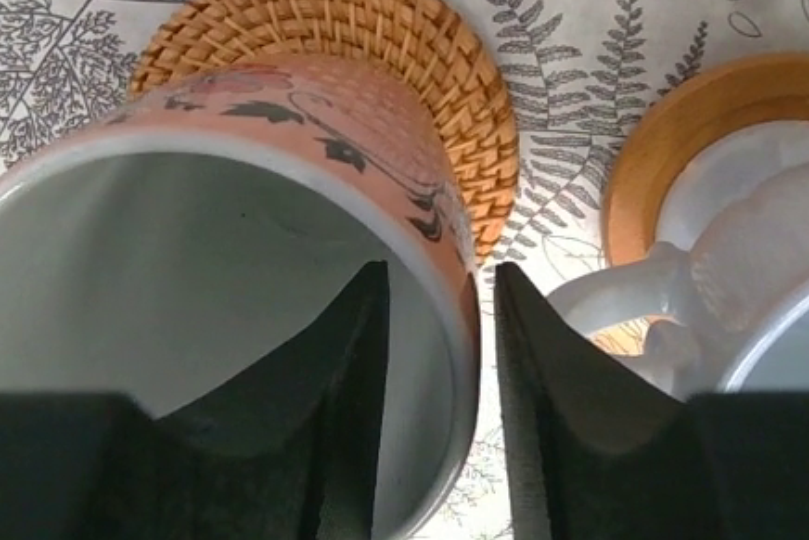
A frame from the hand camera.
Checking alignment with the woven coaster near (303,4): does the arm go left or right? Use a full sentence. To grasp the woven coaster near (303,4), the jaws have to slide left.
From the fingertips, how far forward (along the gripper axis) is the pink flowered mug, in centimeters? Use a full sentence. The pink flowered mug lies ahead of the gripper tips, along the gripper axis, by 1.1 cm.
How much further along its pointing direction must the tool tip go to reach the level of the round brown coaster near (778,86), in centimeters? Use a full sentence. The axial distance from the jaws to the round brown coaster near (778,86) is 6.7 cm.
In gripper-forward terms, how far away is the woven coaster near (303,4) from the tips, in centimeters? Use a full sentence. Depth-wise, along the approach, the woven coaster near (303,4) lies in front of the fingers by 8.0 cm.
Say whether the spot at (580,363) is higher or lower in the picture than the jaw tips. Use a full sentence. In the picture, the spot at (580,363) appears lower than the jaw tips.
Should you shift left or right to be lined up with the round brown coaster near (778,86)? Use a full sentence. Compared with the jaws, the round brown coaster near (778,86) is off to the right.
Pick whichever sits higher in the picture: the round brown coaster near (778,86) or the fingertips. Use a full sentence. In the picture, the round brown coaster near (778,86) appears higher than the fingertips.
